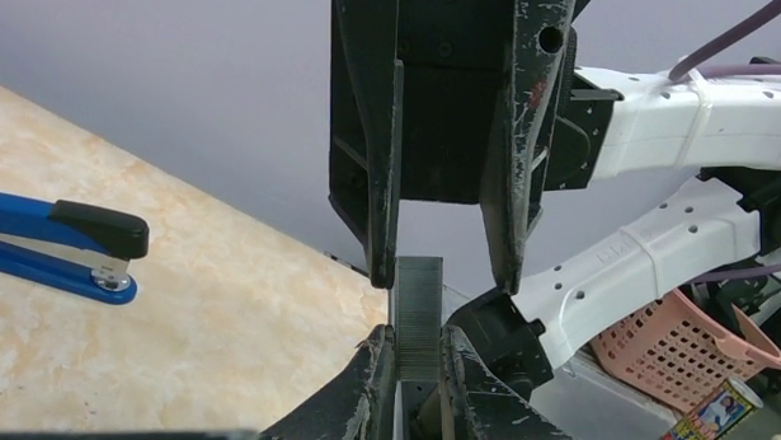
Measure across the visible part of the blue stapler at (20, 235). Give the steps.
Physical span ~ 5.6 cm
Endpoints: (11, 274), (30, 199)
Apparent span = sqrt((30 - 11)**2 + (274 - 199)**2) = 77 px
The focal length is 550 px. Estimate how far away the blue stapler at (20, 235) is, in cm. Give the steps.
Depth = focal length * physical span / apparent span = 550 * 5.6 / 77 = 40.0 cm
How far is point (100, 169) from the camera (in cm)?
54.7
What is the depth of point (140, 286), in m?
0.451
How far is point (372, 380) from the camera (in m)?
0.102
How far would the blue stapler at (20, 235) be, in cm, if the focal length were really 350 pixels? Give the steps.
Depth = focal length * physical span / apparent span = 350 * 5.6 / 77 = 25.5 cm
